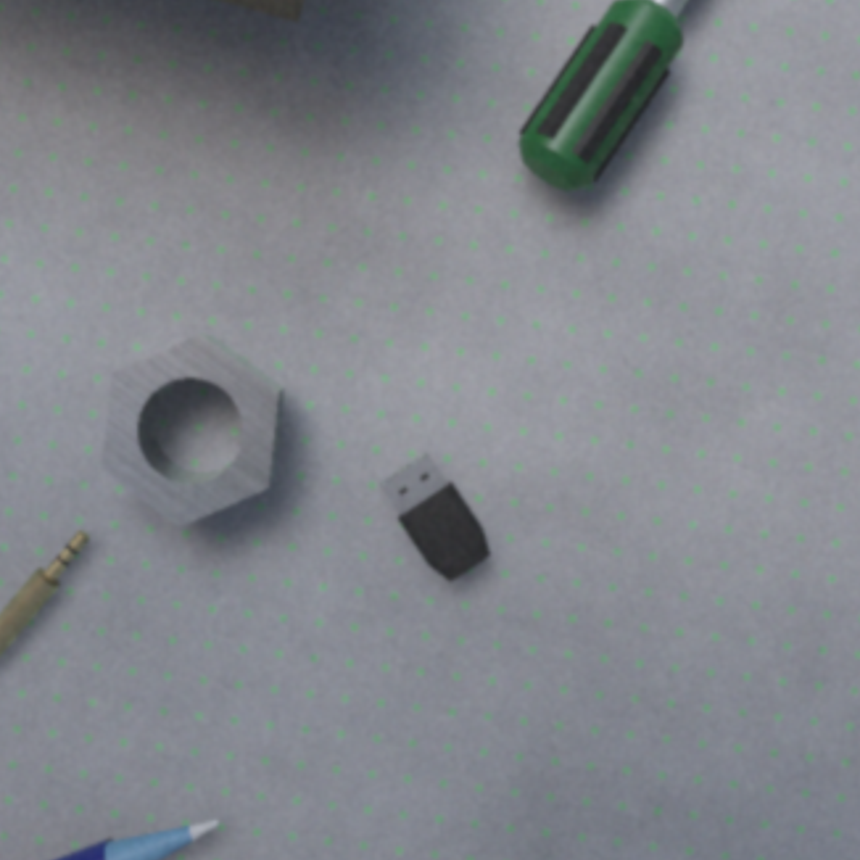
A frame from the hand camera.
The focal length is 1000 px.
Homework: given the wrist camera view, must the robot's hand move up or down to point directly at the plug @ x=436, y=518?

In my own camera frame, to point at the plug @ x=436, y=518 I have to go up.

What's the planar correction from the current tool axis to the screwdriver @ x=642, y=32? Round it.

Relative to where the gripper currently aims, the screwdriver @ x=642, y=32 lies 6 centimeters right and 12 centimeters up.

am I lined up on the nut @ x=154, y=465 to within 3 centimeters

nope

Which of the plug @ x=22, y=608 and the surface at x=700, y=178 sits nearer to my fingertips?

Comparing distances from the fingertips to the plug @ x=22, y=608 and to the surface at x=700, y=178, the shorter one belongs to the plug @ x=22, y=608.

